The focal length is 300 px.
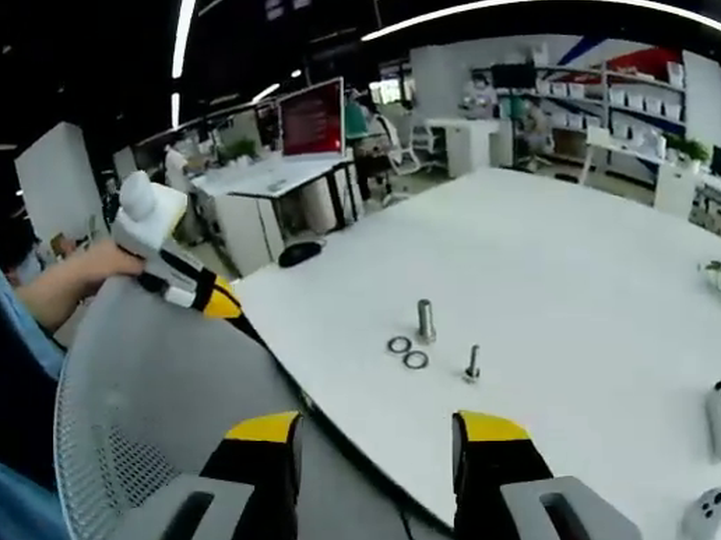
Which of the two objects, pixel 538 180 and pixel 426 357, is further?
pixel 538 180

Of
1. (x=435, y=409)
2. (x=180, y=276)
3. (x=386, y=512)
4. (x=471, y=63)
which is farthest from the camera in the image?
(x=471, y=63)

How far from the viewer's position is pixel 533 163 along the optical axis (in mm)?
3941

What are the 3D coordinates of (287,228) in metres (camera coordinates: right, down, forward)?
(-0.728, -0.422, 2.867)

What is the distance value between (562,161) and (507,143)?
1.571 metres

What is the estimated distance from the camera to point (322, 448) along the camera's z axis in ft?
0.990

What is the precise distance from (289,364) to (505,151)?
427.8 centimetres

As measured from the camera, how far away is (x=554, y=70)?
3.624 meters

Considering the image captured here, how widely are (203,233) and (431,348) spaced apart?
159.50 inches

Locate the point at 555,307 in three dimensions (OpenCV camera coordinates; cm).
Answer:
(32.4, 5.9, 41.3)

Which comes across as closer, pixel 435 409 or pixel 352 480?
pixel 352 480

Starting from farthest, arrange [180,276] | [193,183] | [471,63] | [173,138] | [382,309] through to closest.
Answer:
1. [471,63]
2. [173,138]
3. [193,183]
4. [382,309]
5. [180,276]

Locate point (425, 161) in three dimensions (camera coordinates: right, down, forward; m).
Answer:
(0.896, -1.524, 3.854)

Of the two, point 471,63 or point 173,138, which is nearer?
point 173,138

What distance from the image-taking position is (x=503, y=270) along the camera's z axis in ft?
1.739

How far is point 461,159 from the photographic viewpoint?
3.536 meters

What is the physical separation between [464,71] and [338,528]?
6.440 m

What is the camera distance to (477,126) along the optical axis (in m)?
3.266

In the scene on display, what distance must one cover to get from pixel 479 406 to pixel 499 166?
167.34 inches

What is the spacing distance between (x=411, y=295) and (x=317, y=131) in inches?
24.64

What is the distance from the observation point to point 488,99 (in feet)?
13.243

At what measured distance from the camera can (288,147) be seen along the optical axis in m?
0.997

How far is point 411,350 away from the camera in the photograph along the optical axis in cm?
40.6
